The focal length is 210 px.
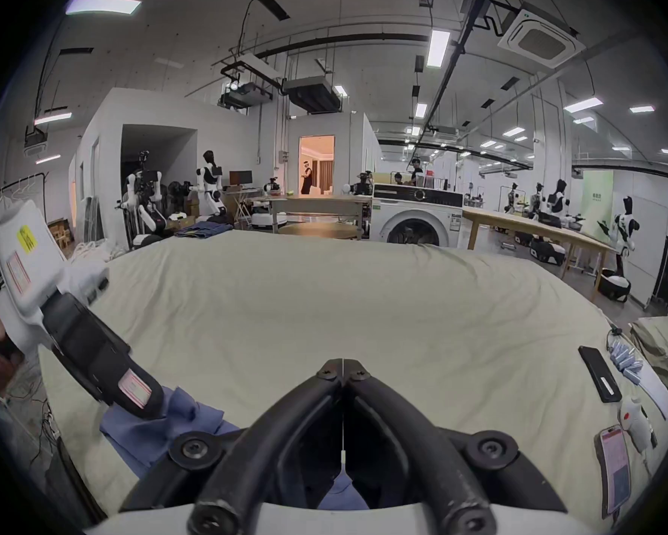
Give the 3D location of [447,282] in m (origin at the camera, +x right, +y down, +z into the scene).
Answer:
(0.316, 0.043, 0.541)

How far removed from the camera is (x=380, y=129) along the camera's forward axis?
749.2 cm

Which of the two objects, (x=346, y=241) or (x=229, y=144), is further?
(x=229, y=144)

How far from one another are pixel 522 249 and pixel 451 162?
484.8cm

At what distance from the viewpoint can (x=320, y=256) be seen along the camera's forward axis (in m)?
0.741

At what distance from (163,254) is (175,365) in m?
0.671

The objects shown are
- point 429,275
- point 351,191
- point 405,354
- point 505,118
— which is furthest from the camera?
point 505,118

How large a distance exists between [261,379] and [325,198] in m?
1.335

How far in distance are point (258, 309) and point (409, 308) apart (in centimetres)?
31.3

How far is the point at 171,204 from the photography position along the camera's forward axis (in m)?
3.637

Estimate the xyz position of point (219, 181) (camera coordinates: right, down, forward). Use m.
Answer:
(-2.151, -1.594, 3.429)

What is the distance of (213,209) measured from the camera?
3391 millimetres

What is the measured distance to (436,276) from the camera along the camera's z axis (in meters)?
0.583

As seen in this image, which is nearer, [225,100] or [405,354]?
[405,354]

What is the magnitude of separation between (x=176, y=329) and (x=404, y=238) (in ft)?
4.283

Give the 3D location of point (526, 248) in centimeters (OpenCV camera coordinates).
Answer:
(410.5, -41.7, 333.6)

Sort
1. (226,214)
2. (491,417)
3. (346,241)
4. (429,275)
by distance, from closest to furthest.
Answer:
(491,417), (429,275), (346,241), (226,214)

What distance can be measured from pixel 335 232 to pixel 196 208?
4.155m

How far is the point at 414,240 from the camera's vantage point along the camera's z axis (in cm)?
133.3

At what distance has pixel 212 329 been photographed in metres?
0.343

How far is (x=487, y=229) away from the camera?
512.6 cm

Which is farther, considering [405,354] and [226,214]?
[226,214]

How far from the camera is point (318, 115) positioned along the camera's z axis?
17.699 ft
